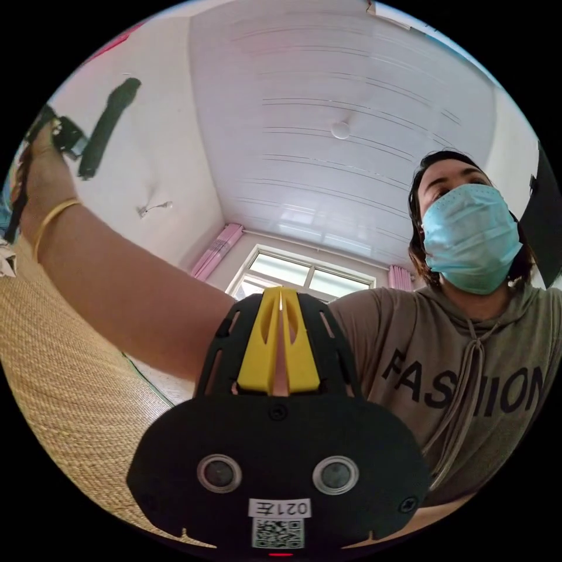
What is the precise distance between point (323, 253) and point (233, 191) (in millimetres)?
2156

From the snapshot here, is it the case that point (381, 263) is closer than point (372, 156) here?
No

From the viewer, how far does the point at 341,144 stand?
1619mm

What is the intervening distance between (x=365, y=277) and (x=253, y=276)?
217.1 cm

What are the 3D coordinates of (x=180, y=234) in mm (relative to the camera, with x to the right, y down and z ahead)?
(-1751, -889, 2458)

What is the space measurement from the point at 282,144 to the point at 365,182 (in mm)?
1300

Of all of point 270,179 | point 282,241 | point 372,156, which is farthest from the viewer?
point 282,241

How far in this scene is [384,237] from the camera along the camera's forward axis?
2583 millimetres

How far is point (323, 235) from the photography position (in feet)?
9.980

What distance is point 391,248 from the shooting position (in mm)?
2693

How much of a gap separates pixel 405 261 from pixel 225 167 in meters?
3.854

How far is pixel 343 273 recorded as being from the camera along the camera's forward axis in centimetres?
313.9

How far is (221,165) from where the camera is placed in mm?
2328

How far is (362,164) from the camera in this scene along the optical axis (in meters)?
1.743

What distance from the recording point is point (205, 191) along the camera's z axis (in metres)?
2.605

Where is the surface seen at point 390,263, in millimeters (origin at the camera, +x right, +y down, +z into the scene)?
(2245, -475, 2984)

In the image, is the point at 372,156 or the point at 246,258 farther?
the point at 246,258

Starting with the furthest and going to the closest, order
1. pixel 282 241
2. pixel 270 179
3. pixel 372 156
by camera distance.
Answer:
1. pixel 282 241
2. pixel 270 179
3. pixel 372 156

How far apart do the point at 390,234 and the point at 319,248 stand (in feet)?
4.616

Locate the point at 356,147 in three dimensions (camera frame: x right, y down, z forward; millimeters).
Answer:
(974, -1806, 1579)

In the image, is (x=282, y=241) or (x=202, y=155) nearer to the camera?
(x=202, y=155)

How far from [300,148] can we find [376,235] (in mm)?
1916

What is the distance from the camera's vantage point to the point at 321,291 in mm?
3038
